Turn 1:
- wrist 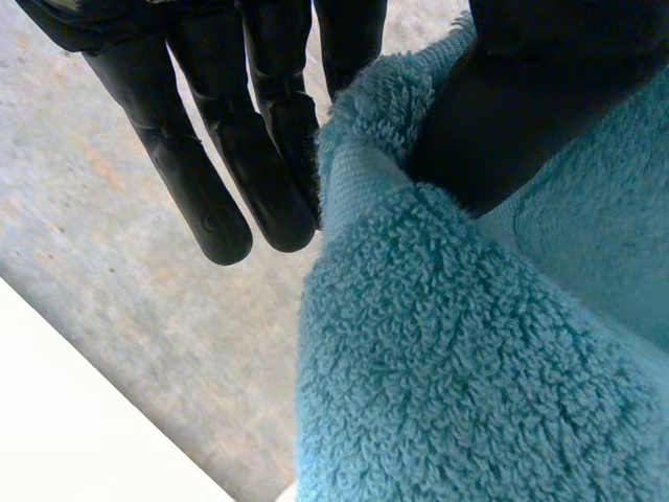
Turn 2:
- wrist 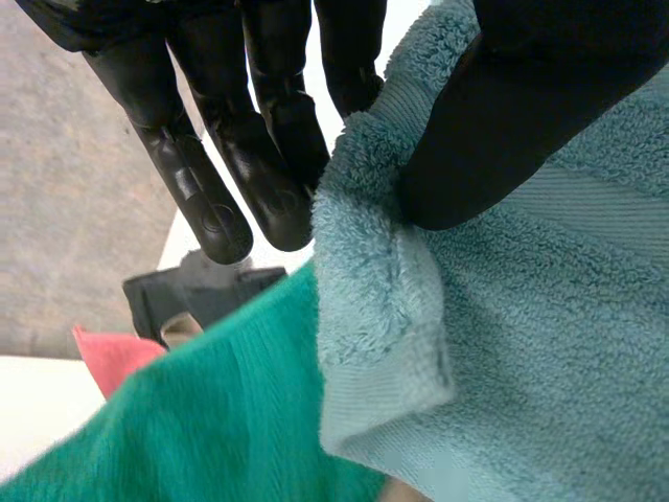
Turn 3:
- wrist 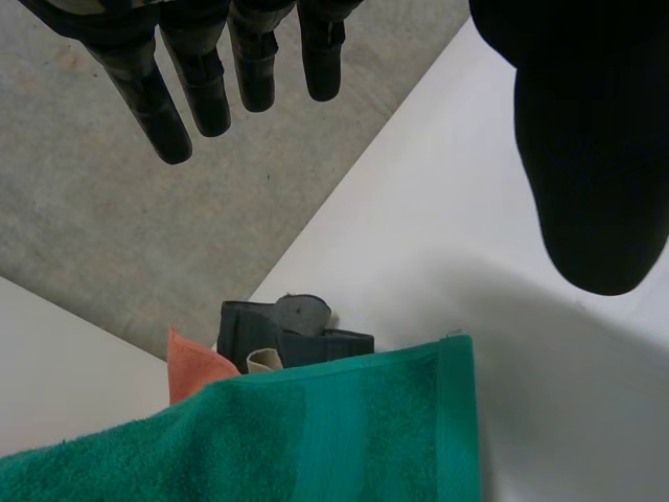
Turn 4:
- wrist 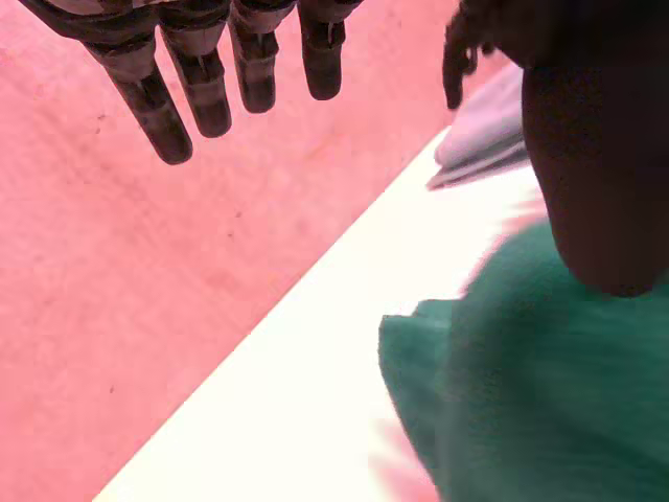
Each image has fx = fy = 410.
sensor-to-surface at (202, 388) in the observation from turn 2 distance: 22 centimeters
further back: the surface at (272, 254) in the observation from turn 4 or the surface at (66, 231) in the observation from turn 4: The surface at (272, 254) in the observation from turn 4
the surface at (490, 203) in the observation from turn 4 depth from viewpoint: 49 centimeters
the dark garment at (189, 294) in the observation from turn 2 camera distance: 31 centimeters
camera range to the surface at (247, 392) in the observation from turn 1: 69 centimeters
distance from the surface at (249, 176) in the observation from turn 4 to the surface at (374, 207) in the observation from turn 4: 25 centimeters
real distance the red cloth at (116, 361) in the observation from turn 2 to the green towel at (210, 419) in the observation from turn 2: 21 centimeters
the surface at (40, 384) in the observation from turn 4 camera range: 60 centimeters
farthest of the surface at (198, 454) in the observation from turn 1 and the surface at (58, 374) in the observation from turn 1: The surface at (198, 454) in the observation from turn 1
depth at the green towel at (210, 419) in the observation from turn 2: 21 centimeters
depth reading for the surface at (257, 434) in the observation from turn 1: 70 centimeters
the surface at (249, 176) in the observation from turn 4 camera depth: 76 centimeters
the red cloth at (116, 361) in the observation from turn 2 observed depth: 37 centimeters
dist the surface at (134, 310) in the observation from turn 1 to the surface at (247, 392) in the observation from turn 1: 23 centimeters
